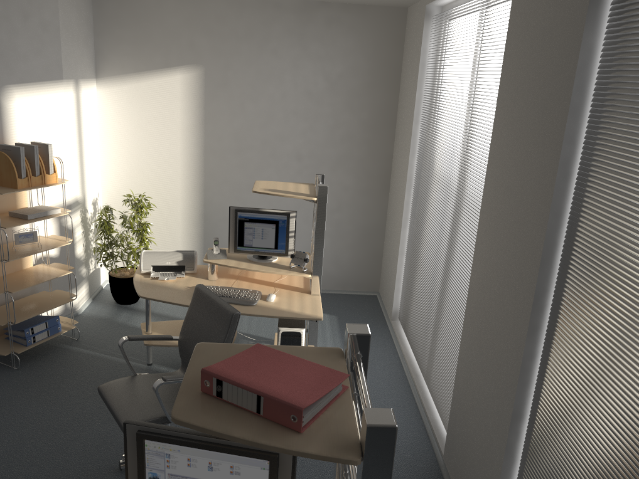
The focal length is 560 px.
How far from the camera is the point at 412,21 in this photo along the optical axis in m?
5.13

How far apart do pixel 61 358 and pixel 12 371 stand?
0.36 metres

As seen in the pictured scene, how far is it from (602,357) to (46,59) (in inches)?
177

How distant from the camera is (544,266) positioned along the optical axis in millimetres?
2330

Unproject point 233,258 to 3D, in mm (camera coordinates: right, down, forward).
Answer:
(-678, 150, 4375)

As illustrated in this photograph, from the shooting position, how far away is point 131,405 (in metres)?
3.00

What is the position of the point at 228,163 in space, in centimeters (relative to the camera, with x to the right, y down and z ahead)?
(-94, -78, 574)

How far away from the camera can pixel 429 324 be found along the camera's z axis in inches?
169

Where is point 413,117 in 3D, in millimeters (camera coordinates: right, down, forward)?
(827, -1076, 4906)

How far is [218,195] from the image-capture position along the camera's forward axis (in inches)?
230

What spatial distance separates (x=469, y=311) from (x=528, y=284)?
0.78 metres

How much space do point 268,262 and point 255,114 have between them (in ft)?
6.37

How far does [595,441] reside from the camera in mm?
1978

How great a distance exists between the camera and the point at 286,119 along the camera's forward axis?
5633mm

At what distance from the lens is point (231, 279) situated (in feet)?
14.3

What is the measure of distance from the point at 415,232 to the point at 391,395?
56.4 inches

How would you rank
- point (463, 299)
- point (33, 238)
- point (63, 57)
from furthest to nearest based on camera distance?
point (63, 57) > point (33, 238) > point (463, 299)

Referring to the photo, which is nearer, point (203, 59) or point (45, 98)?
point (45, 98)

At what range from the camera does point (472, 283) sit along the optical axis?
315 cm

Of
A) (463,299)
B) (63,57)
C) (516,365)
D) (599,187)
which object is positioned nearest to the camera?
(599,187)

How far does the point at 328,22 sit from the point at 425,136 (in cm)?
160

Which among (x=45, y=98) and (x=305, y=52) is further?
(x=305, y=52)

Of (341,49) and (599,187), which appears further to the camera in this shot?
(341,49)
